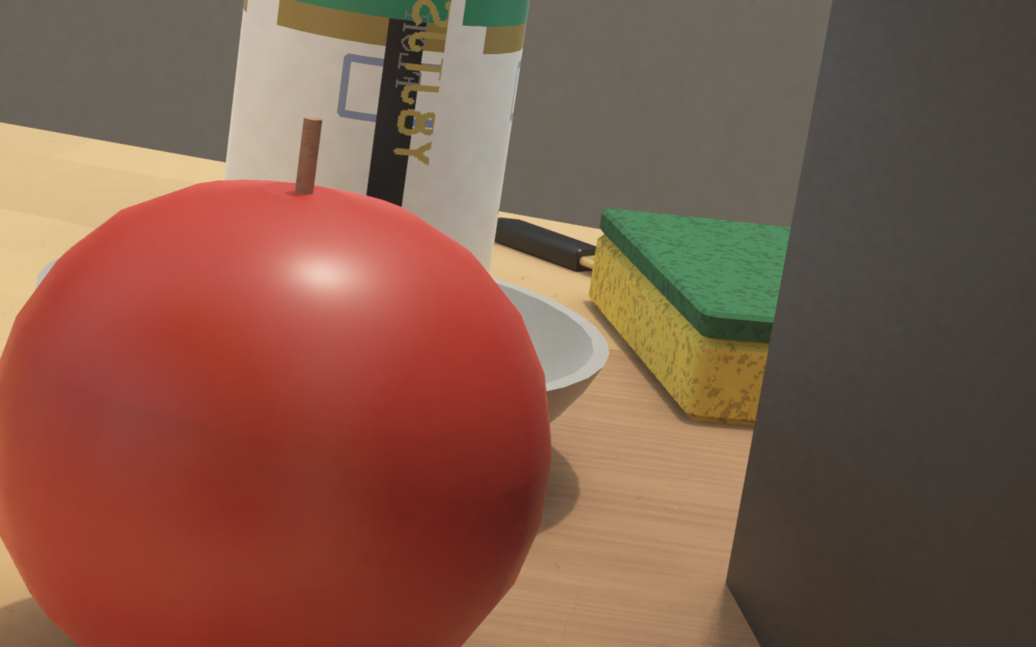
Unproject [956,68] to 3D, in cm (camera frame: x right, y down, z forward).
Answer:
(5.8, -3.4, 28.1)

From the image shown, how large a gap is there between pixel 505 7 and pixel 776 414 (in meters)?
0.177

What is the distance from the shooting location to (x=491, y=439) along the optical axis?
0.888 ft

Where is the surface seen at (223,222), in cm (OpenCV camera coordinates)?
(-3.8, -1.3, 27.2)

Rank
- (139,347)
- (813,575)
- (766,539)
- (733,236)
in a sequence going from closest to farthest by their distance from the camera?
(139,347) < (813,575) < (766,539) < (733,236)

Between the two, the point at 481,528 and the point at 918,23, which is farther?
the point at 918,23

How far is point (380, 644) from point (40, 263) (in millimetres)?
263

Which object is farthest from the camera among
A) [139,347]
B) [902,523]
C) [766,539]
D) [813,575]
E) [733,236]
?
[733,236]

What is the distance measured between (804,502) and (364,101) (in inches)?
7.59

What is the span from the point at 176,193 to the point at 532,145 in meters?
2.535

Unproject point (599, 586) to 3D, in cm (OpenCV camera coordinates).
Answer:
(1.4, 4.4, 35.7)

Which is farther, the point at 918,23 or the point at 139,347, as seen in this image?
the point at 918,23

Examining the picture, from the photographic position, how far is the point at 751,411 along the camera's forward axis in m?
0.459

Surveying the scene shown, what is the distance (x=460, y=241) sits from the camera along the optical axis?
0.504 metres

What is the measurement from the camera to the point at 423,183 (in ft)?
1.617

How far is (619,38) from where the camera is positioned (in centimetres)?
279.2

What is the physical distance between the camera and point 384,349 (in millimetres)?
263

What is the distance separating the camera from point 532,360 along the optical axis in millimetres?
287

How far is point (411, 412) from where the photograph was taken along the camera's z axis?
0.861ft

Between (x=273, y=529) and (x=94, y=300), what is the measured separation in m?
0.038

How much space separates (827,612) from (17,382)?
121 mm

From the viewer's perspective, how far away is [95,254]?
0.275m

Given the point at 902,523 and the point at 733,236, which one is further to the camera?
the point at 733,236
